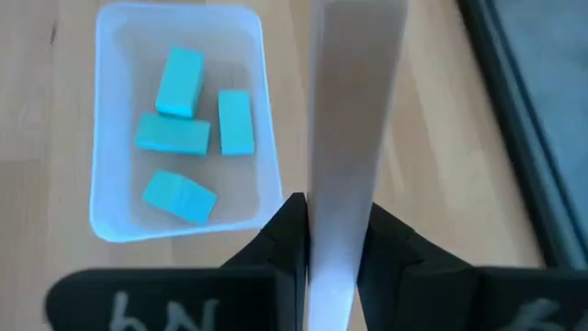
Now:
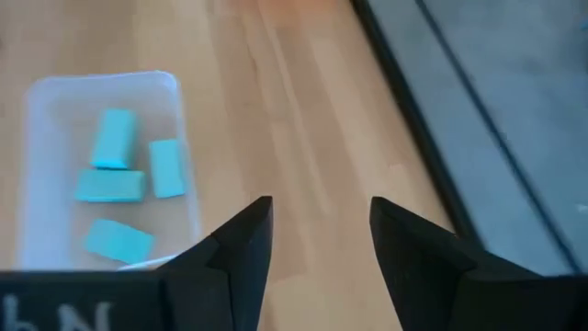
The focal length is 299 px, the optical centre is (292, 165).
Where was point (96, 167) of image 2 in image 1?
[158, 113]
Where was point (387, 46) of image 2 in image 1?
[477, 13]
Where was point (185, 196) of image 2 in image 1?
[254, 156]
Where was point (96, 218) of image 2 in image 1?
[157, 169]
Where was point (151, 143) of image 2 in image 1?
[221, 92]
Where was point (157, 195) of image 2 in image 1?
[223, 151]
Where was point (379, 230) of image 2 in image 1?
on the gripper
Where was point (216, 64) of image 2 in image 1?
[289, 12]
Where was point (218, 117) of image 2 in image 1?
[290, 72]
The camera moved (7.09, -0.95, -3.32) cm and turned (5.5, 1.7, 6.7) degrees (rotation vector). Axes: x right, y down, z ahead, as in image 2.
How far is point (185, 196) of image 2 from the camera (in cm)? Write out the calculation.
Same point in image 1: (254, 156)
Lens distortion: small
Corrected for the turn = (254, 156) rotated by (-5.5, -1.7, -6.7) degrees = (246, 190)
Parallax in x = 246 - 185 = 61 px
Pixels from centre = 246 - 292 = -46 px
Depth = (focal length * move right - pixels from centre * move ahead) / parallax = (299 * 7.09 - (-46) * (-3.32)) / 61 = (2119.91 - 152.72) / 61 = 1967.19 / 61 = 32.2 cm
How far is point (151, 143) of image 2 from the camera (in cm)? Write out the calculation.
Same point in image 1: (221, 92)
Lens distortion: small
Corrected for the turn = (221, 92) rotated by (-5.5, -1.7, -6.7) degrees = (207, 130)
Parallax in x = 207 - 151 = 56 px
Pixels from centre = 207 - 292 = -85 px
Depth = (focal length * move right - pixels from centre * move ahead) / parallax = (299 * 7.09 - (-85) * (-3.32)) / 56 = (2119.91 - 282.2) / 56 = 1837.71 / 56 = 32.8 cm
